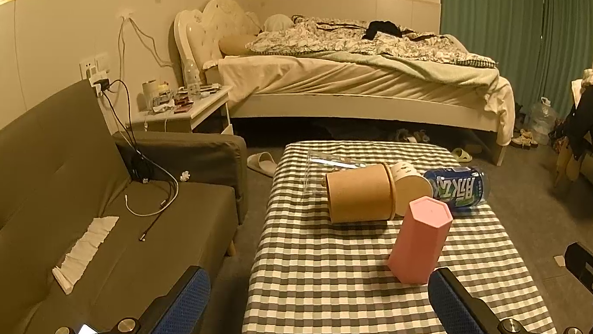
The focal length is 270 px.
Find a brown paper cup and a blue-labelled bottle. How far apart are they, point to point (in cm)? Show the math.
Brown paper cup: pixel (360, 194), depth ≈ 35.0 cm
Blue-labelled bottle: pixel (461, 187), depth ≈ 38.1 cm
Difference in the image plane ≈ 17.3 cm
Depth difference = 38.1 - 35.0 = 3.1 cm
Distance = √(difference in the image plane² + depth difference²) = √(17.3² + 3.1²) = 17.6 cm
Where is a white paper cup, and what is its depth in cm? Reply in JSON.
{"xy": [410, 184], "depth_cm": 38.1}
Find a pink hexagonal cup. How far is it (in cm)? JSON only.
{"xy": [413, 259], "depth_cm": 28.6}
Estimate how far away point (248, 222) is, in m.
1.123
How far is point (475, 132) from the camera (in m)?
1.847
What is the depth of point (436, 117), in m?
1.437
